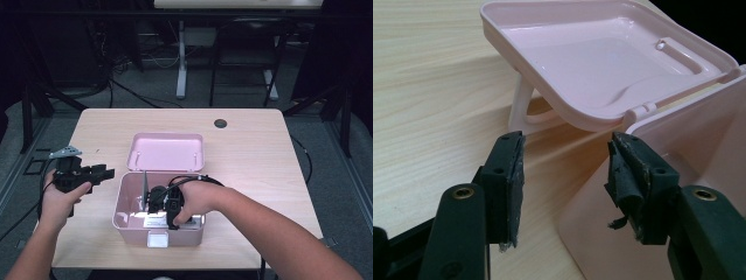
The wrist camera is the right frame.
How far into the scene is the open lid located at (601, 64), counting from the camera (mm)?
242
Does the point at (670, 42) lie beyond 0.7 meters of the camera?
No.
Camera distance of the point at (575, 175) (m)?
0.268
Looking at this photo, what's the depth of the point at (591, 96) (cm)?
20.2
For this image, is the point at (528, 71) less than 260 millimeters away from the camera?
Yes.
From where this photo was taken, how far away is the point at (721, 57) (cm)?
26.6
